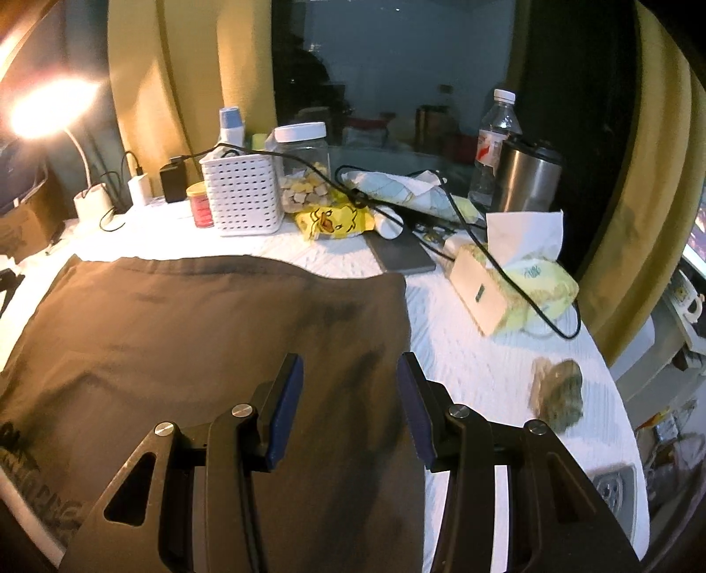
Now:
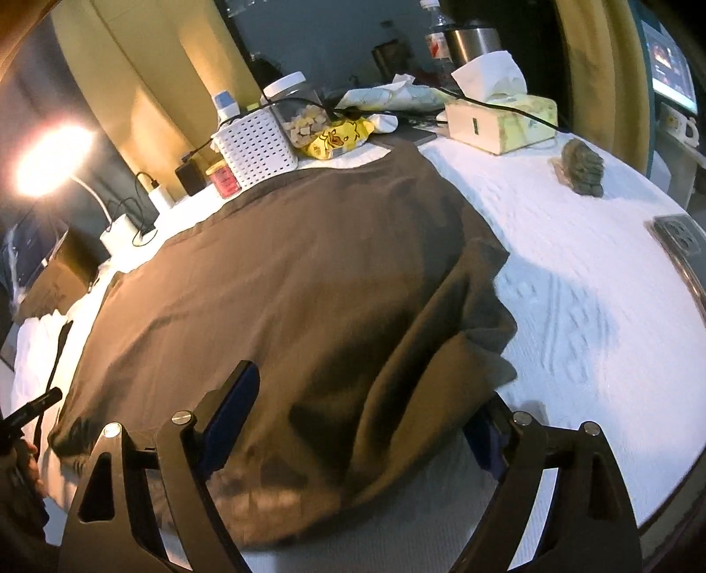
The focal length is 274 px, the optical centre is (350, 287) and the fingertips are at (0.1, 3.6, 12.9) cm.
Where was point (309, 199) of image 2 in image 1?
[263, 315]
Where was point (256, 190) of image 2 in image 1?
[217, 262]
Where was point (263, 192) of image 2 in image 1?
[223, 269]
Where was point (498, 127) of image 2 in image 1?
[502, 315]
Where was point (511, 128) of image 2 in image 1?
[515, 318]
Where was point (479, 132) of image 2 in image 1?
[480, 301]
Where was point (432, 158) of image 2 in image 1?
[414, 312]
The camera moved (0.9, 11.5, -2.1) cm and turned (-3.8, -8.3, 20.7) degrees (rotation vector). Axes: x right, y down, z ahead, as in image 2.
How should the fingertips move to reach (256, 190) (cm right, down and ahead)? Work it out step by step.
Same point in image 1: (217, 262)
Lens distortion: too large to triangulate
Depth by eye ≈ 31.0 cm
Right of the camera ≈ -11.7 cm
Down from the camera ≈ -12.1 cm
Offset = (right, down, depth) - fingertips = (-11.7, -12.1, 31.0) - (0.1, 3.6, 12.9) = (-11.8, -15.7, 18.1) cm
Is that point where the fingertips would close? no
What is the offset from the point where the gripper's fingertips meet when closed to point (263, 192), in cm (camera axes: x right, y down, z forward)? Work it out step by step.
Same point in image 1: (223, 269)
Lens distortion: too large to triangulate
Depth by eye ≈ 30.7 cm
Right of the camera ≈ -10.6 cm
Down from the camera ≈ -11.6 cm
Offset = (right, down, depth) - fingertips = (-10.6, -11.6, 30.7) - (0.1, 3.6, 12.9) = (-10.7, -15.2, 17.8) cm
Is that point where the fingertips would close? no
